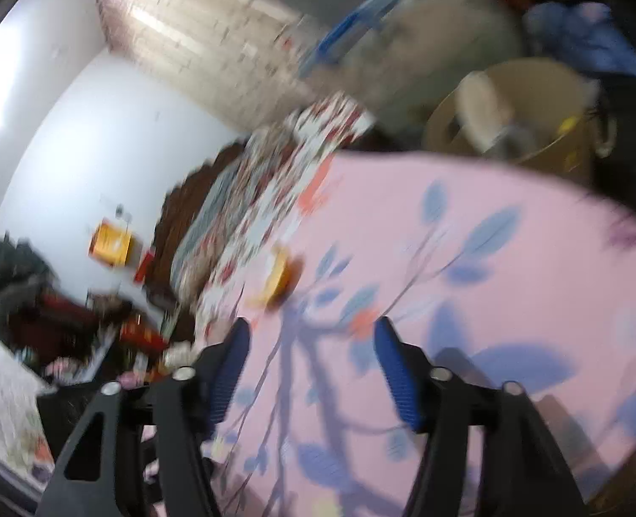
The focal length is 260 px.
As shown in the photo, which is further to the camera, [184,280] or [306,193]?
[184,280]

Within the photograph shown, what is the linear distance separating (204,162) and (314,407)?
2.58 m

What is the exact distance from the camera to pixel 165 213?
6.914 ft

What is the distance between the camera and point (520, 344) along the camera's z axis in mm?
92

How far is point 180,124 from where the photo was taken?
2088 millimetres

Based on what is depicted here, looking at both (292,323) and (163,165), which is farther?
(163,165)

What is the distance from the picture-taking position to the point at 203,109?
2.15m

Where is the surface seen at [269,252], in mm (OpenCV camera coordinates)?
(-93, -12, 500)

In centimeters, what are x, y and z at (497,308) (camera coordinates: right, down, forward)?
(9.5, 2.6, 11.2)

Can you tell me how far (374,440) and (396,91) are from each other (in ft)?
1.80

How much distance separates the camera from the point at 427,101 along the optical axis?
0.41 meters

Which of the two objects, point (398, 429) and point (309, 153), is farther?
point (309, 153)

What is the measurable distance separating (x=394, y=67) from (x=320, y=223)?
0.33 metres

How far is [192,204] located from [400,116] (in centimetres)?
218.4

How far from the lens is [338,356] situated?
18.8 cm

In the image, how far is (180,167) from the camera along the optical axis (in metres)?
2.16

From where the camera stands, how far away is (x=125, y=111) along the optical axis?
1780 millimetres
